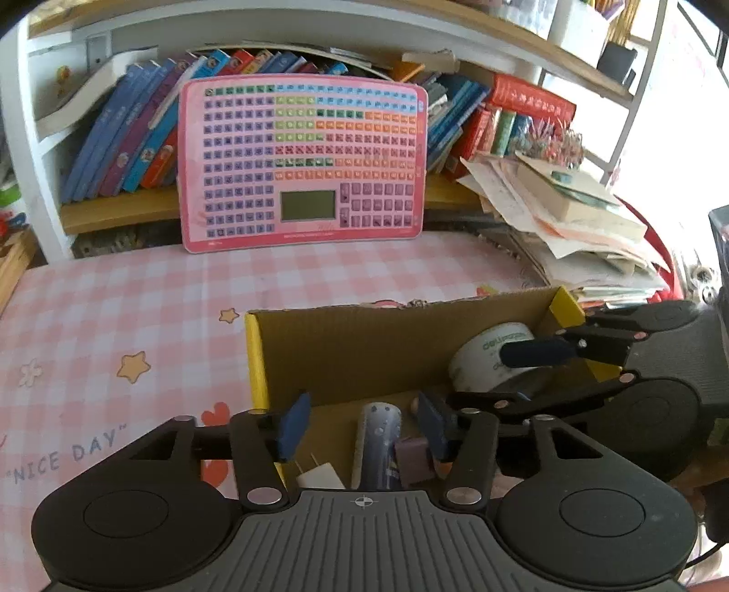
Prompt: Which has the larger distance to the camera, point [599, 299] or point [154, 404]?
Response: It would be point [599, 299].

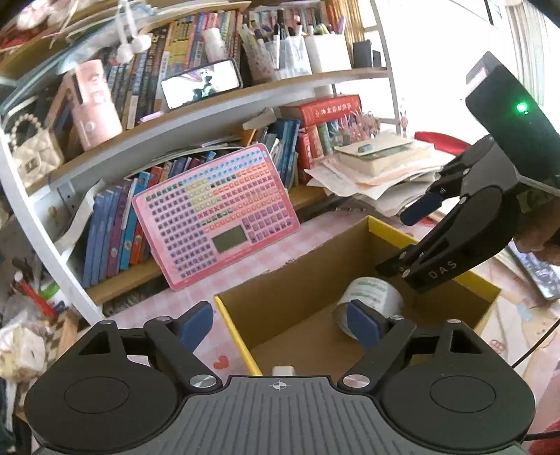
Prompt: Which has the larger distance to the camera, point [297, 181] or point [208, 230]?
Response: It would be point [297, 181].

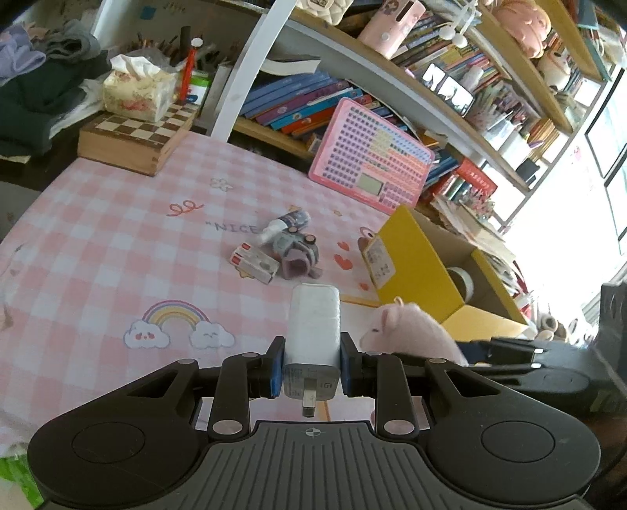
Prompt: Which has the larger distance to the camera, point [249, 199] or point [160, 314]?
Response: It would be point [249, 199].

